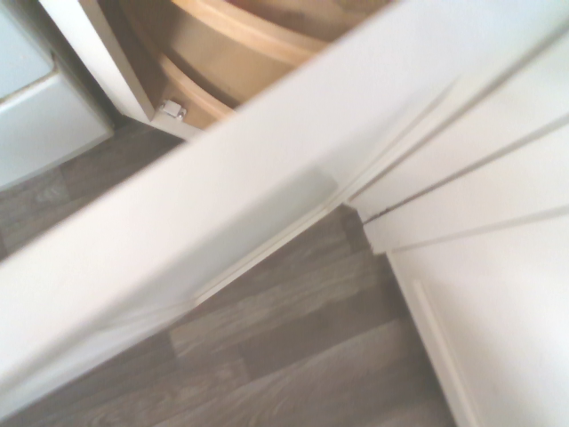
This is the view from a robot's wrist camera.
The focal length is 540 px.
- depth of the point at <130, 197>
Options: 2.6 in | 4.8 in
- 4.8 in
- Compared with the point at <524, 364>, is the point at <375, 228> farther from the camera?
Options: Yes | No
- Yes
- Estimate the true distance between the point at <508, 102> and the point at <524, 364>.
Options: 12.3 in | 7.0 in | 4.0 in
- 12.3 in
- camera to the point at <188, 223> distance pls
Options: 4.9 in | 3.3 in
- 4.9 in
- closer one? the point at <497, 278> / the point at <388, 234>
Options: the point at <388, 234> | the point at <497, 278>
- the point at <497, 278>
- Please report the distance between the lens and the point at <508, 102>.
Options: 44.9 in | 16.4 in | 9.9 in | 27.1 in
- 16.4 in
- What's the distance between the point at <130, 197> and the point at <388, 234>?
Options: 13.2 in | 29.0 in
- 29.0 in
